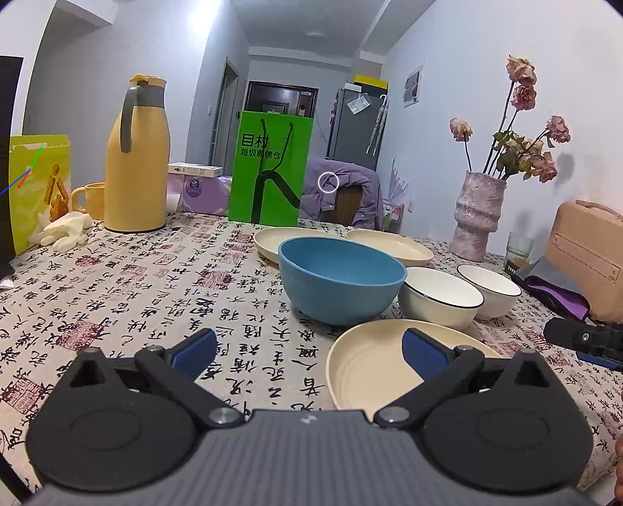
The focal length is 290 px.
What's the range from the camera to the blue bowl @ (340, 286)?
The blue bowl @ (340, 286) sits 10.6 inches from the camera.
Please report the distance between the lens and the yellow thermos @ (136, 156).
The camera's distance to the yellow thermos @ (136, 156) comes out to 18.0 inches.
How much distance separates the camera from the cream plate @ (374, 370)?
From the lens, the cream plate @ (374, 370) is about 10.2 inches away.
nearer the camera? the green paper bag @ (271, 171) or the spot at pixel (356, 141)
Looking at the green paper bag @ (271, 171) and the spot at pixel (356, 141), what sits nearer the lens is the green paper bag @ (271, 171).
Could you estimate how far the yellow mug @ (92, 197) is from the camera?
By my estimate, the yellow mug @ (92, 197) is 20.9 inches from the camera.
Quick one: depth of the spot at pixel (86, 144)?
The distance between the lens and the spot at pixel (86, 144) is 96.8 inches.
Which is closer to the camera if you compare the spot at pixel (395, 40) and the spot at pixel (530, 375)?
From the camera's viewpoint, the closer of the spot at pixel (395, 40) and the spot at pixel (530, 375) is the spot at pixel (530, 375).
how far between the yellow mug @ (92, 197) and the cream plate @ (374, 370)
The straight-line distance between the yellow mug @ (92, 197) and the cream plate @ (374, 370) is 26.8 inches.
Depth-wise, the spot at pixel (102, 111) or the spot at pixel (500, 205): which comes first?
Looking at the spot at pixel (102, 111) and the spot at pixel (500, 205), the camera sits closer to the spot at pixel (500, 205).
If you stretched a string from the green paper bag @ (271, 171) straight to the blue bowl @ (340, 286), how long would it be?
A straight line from the green paper bag @ (271, 171) to the blue bowl @ (340, 286) would be 19.2 inches long.
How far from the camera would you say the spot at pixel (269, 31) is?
The photo places the spot at pixel (269, 31) at a depth of 128.5 inches.
